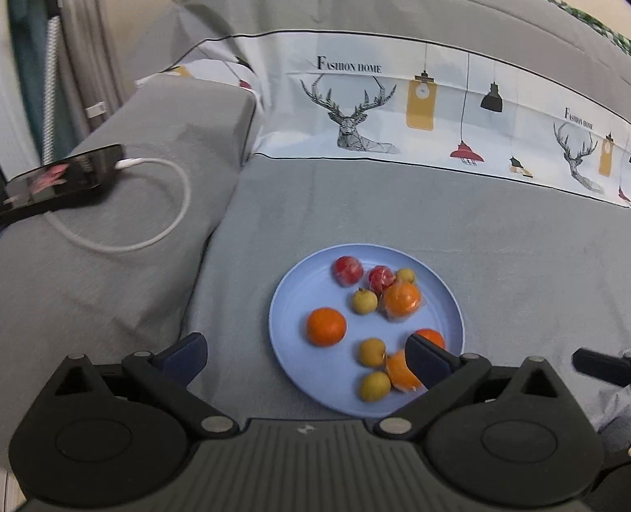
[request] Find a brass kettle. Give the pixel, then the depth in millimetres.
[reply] I don't see a brass kettle.
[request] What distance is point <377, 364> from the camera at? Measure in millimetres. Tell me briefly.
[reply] Estimated at 261 mm.
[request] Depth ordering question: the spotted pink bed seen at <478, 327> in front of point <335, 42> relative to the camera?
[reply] This photo doesn't show any spotted pink bed.
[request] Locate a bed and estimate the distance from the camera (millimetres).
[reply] <500, 251>, 389 mm
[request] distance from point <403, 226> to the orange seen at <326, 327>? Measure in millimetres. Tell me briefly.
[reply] Estimated: 213 mm.
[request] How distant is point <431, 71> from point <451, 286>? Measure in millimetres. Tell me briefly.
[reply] About 448 mm, straight-line.
